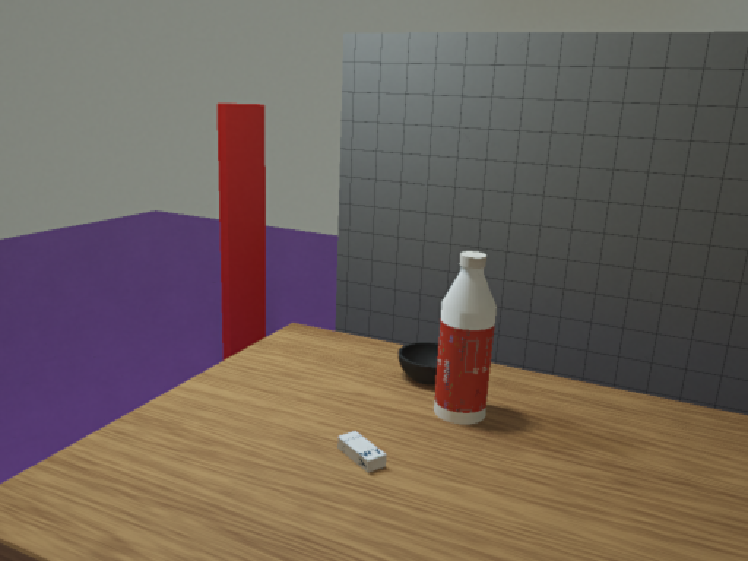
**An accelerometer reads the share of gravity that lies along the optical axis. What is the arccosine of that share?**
74 degrees

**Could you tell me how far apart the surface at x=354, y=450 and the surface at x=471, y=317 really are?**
0.198 metres

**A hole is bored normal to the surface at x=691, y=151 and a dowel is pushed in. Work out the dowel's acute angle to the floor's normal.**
90 degrees

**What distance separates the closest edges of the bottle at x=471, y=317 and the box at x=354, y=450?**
0.121 metres

